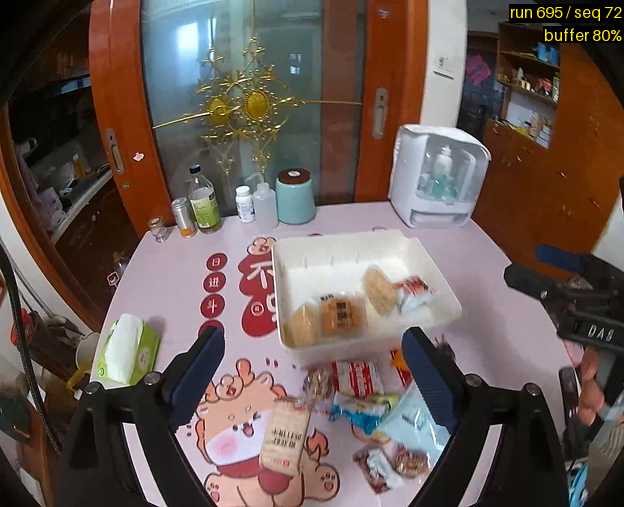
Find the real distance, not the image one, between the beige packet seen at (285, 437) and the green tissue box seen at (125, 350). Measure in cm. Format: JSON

{"estimate_cm": 29.9}

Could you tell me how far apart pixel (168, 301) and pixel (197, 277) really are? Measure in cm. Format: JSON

{"estimate_cm": 9.3}

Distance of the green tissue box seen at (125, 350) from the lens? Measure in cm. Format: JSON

{"estimate_cm": 29.7}

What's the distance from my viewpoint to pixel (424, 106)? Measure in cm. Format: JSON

{"estimate_cm": 55.8}

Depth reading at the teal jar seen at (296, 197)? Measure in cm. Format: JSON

{"estimate_cm": 61.5}

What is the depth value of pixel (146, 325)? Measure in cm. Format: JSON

{"estimate_cm": 36.3}

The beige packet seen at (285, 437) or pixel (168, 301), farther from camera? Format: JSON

{"estimate": "pixel (168, 301)"}

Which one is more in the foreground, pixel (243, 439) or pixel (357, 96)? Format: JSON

{"estimate": "pixel (243, 439)"}

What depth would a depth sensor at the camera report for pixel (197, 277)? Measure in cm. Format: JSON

{"estimate_cm": 53.1}

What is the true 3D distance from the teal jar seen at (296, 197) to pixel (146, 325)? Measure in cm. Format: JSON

{"estimate_cm": 47.1}

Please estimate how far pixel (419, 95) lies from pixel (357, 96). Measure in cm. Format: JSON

{"estimate_cm": 19.4}

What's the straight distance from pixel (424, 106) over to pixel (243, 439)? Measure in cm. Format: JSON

{"estimate_cm": 92.5}

